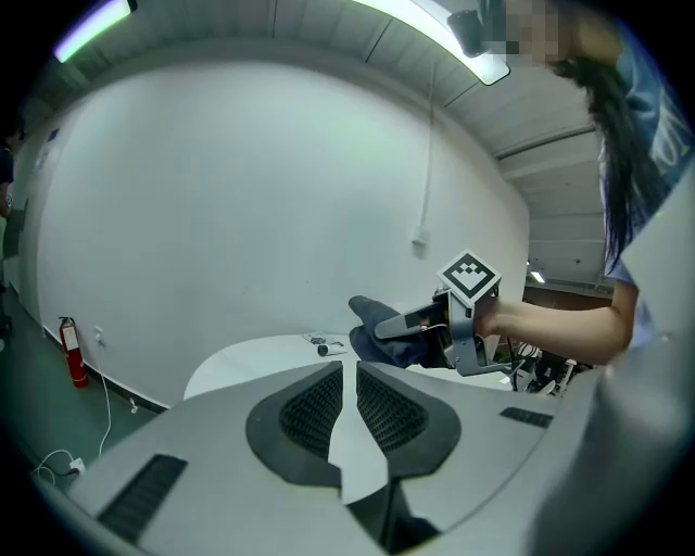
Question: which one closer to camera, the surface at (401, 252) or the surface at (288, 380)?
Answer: The surface at (288, 380).

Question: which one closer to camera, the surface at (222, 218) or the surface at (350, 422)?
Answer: The surface at (350, 422).

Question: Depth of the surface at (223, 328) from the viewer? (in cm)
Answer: Approximately 59.6 cm.

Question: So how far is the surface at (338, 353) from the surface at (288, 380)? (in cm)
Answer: Approximately 54.1 cm.

